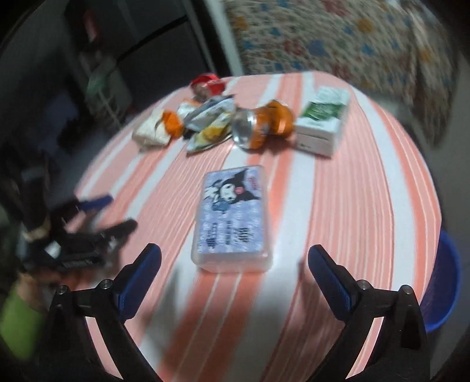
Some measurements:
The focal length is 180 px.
Tell me the width of the cartoon label at column 231, row 217 in the real world. Use inches.
1.9
closer to camera: the crushed red soda can or the patterned cloth at column 275, row 41?
crushed red soda can
